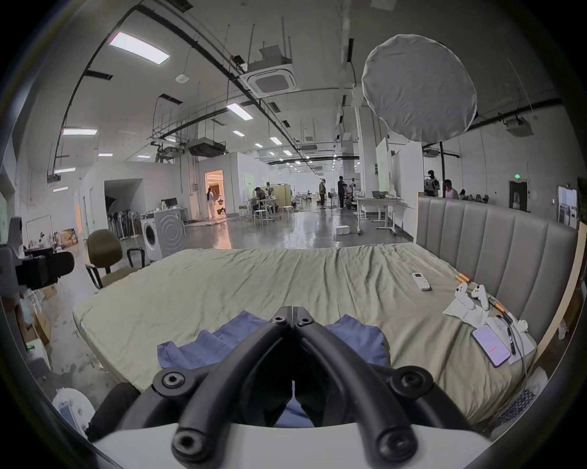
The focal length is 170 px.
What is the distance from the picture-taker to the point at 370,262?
2.913 feet

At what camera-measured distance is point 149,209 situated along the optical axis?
5.527m

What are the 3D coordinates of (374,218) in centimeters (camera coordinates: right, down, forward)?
(249.2, -49.0, 496.4)

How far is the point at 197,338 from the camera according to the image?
410mm

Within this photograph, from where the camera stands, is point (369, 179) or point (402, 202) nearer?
point (402, 202)

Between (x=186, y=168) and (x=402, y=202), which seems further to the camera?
(x=186, y=168)

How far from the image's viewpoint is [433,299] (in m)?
0.481

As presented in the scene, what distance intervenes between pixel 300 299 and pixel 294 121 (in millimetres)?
9145

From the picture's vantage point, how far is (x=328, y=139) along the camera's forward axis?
7.598 metres

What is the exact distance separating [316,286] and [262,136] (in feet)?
27.847

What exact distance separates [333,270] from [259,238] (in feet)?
10.455

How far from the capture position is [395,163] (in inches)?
134.36

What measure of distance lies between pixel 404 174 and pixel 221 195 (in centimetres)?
726.6

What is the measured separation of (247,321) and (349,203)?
7422 millimetres

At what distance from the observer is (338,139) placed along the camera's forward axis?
7.423 meters

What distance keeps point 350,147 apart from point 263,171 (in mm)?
4373

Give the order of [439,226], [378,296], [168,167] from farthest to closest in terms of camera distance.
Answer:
[168,167] → [439,226] → [378,296]

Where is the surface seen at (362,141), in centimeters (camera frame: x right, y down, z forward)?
(245.4, -335.9, 534.4)

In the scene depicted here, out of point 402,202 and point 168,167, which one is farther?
point 168,167

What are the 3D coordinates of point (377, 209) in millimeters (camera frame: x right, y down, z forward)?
(2771, -848, 5264)

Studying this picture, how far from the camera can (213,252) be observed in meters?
1.260

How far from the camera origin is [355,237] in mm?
3227

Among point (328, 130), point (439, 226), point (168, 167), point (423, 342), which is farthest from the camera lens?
point (328, 130)
